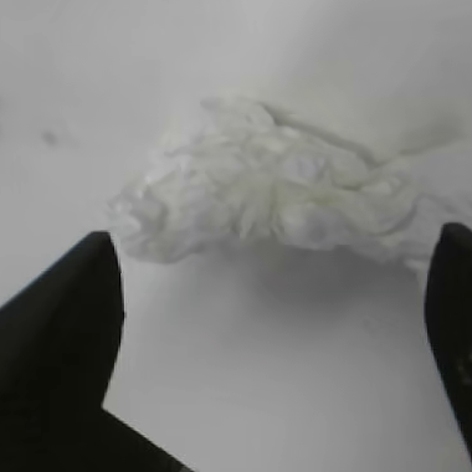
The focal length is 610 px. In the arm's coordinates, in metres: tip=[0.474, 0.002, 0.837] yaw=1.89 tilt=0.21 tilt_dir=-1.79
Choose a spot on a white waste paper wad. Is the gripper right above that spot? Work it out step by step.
White waste paper wad: pixel (245, 179)
Going straight down, the gripper lands at: (300, 204)
Offset right in the image ≈ -0.015 m
Offset up in the image ≈ 0.005 m
Image right, in the arm's axes = (cos(yaw), sin(yaw)) = (cos(1.89), sin(1.89)) = (-0.314, 0.949)
Image up, in the arm's axes = (-sin(yaw), cos(yaw)) = (-0.949, -0.314)
Move = offset right × image right + offset up × image up = -0.015 × (-0.314, 0.949) + 0.005 × (-0.949, -0.314) = (0.000, -0.016) m
New position = tip + move = (0.474, 0.002) + (0.000, -0.016) = (0.474, -0.014) m
Distance to move = √(0.000² + (-0.016)²) = 0.016 m
Lined up (within 0.02 m)? 0.016 < 0.02, so yes
